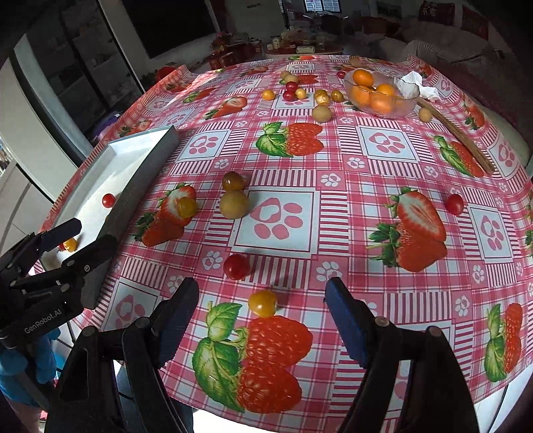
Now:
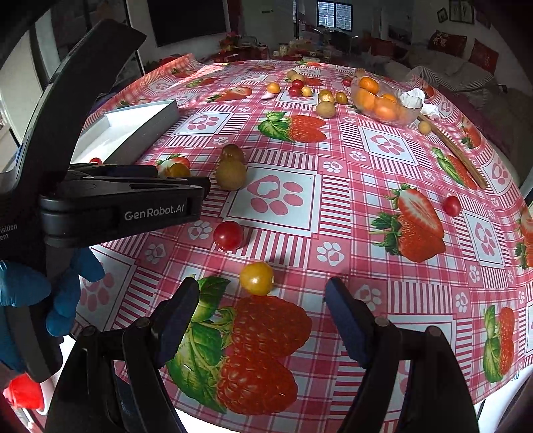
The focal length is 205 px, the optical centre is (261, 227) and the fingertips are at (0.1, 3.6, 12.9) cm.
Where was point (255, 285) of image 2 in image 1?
[260, 310]
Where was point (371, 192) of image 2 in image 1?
[369, 202]
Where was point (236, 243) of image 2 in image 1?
[242, 273]
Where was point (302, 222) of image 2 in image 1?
[302, 244]
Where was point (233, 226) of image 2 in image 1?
[240, 256]
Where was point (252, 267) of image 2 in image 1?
[259, 293]
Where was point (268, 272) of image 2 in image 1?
[272, 297]
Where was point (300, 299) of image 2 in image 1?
[302, 317]
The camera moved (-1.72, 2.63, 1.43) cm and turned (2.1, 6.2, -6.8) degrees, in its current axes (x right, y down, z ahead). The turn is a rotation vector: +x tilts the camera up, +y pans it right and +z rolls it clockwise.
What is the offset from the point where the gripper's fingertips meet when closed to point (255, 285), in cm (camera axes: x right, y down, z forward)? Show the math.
Same point in image 1: (260, 310)
Lens distortion: too large to triangulate
Depth ~ 11.1 cm
Right of the camera = (x - centre x) * depth / focal length = (255 - 261) * 11.1 / 205 = -0.3 cm
Down from the camera = (y - centre y) * depth / focal length = (285 - 227) * 11.1 / 205 = 3.1 cm
Offset = (right, down, depth) - fingertips = (-0.3, 3.1, 11.1) - (0.1, 3.6, 12.9) = (-0.4, -0.5, -1.8) cm
Between the fingers? yes
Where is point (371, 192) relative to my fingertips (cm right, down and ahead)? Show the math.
Same point in image 1: (369, 202)
Lens distortion: too large to triangulate
Depth ~ 16.5 cm
Right of the camera ~ 10.0 cm
Down from the camera ~ -3.2 cm
Offset = (right, down, depth) - fingertips = (10.0, -3.2, 16.5) - (0.1, 3.6, 12.9) = (9.9, -6.8, 3.6) cm
Between the fingers? no
